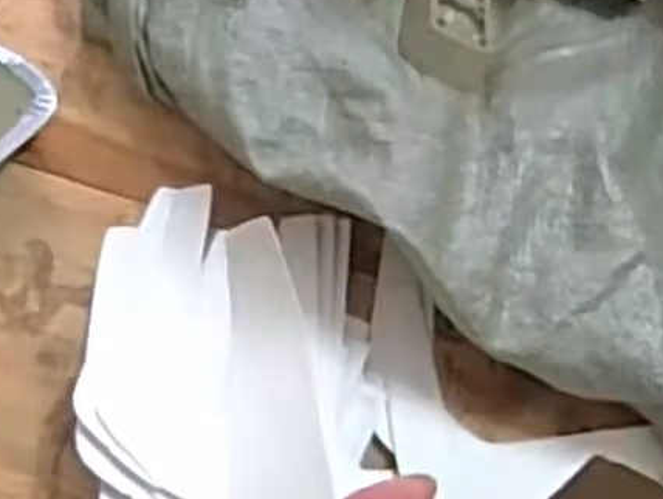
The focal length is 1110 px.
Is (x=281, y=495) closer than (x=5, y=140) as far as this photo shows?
Yes

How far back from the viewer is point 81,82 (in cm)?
50.1

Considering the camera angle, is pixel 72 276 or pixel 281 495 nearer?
pixel 281 495

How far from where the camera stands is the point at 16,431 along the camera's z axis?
0.43m

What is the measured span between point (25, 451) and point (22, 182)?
119 mm

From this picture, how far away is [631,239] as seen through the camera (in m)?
0.46

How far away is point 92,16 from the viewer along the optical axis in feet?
1.62

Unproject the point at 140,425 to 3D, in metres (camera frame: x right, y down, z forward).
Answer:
(-0.072, 0.067, 0.415)

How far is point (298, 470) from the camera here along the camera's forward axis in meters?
0.29

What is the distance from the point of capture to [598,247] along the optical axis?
1.511 ft

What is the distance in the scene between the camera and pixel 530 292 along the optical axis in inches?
17.74

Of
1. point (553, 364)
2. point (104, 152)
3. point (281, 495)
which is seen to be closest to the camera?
point (281, 495)

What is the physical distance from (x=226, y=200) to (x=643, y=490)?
0.30m

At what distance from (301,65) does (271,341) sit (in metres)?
0.20

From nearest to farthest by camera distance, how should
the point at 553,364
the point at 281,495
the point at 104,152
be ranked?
the point at 281,495 → the point at 553,364 → the point at 104,152

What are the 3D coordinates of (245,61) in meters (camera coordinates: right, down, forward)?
(-0.037, -0.080, 0.474)

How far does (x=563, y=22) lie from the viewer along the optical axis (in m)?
0.53

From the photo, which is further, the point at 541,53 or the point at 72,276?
the point at 541,53

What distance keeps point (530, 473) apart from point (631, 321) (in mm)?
75

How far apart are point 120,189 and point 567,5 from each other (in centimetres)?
22.7

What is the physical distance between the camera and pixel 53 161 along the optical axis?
0.48m

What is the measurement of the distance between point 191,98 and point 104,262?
0.08m

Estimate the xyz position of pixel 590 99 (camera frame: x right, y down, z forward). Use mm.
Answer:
(111, -64, 494)
